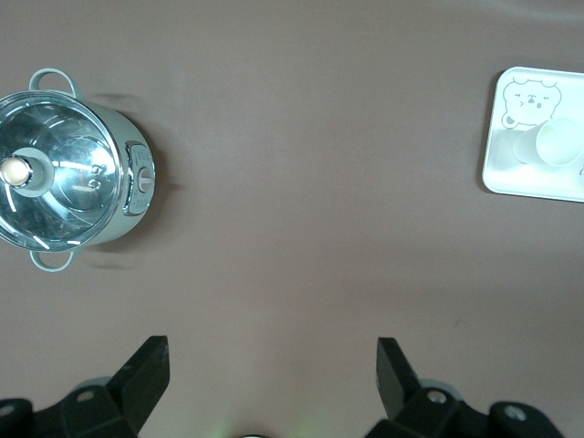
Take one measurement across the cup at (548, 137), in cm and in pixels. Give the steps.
True span ~ 6.8 cm
Edges: (548, 121), (548, 164)
Span in the image = 164 - 121 = 43 px
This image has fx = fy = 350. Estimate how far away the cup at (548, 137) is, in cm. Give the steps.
Distance = focal length * true span / span in the image = 350 * 6.8 / 43 = 55.3 cm
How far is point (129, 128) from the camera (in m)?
0.582
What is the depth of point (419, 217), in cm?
65.6
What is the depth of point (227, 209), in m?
0.662
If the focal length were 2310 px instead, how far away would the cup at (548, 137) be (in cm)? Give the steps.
Distance = focal length * true span / span in the image = 2310 * 6.8 / 43 = 365.3 cm
